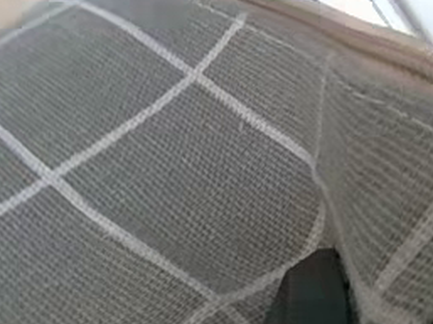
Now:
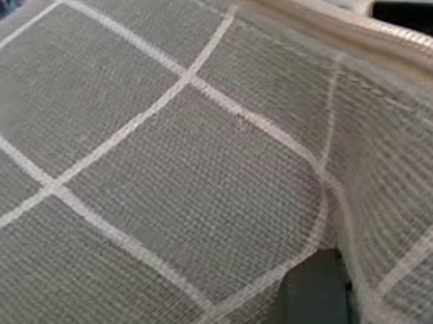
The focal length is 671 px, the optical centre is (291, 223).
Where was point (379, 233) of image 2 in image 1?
moved
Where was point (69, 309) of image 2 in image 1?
moved
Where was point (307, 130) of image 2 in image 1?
moved
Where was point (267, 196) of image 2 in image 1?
moved
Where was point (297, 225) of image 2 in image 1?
moved
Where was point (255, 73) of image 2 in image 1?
moved
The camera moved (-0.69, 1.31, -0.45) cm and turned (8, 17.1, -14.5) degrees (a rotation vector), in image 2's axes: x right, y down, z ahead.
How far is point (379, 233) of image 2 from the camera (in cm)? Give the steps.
Same point in image 1: it moved, so can't triangulate
Depth ≈ 7.9 cm
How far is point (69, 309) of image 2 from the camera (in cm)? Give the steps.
Same point in image 1: it moved, so can't triangulate
Depth ≈ 10.1 cm
